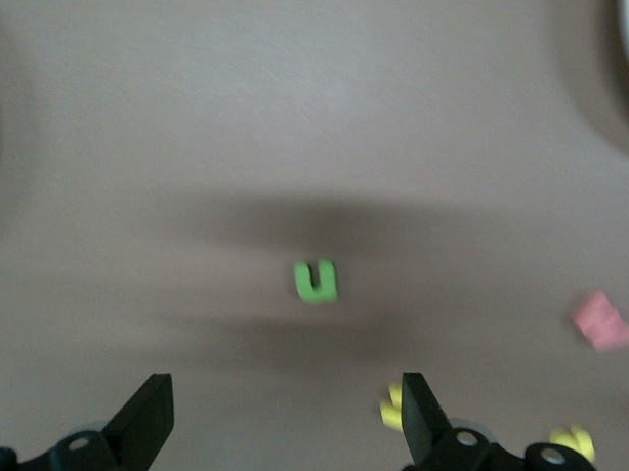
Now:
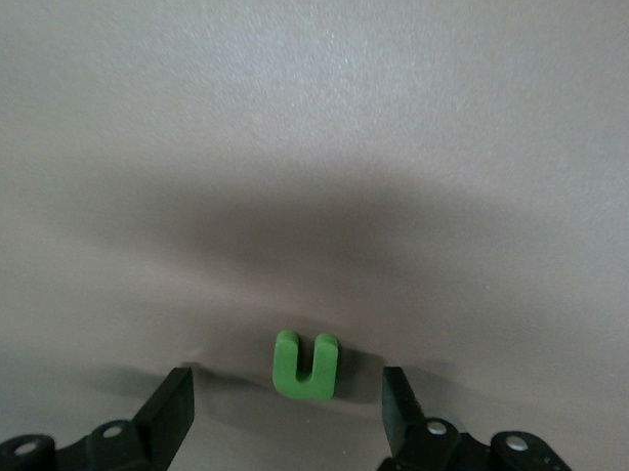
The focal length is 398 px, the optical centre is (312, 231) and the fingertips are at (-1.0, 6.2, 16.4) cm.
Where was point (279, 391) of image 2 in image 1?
[303, 297]
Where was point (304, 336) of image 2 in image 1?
[312, 263]
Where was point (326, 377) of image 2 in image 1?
[330, 286]
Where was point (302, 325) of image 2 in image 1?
[309, 256]
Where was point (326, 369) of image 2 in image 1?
[329, 282]
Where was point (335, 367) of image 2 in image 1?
[334, 277]
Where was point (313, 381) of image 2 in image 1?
[324, 291]
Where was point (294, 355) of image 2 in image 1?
[308, 276]
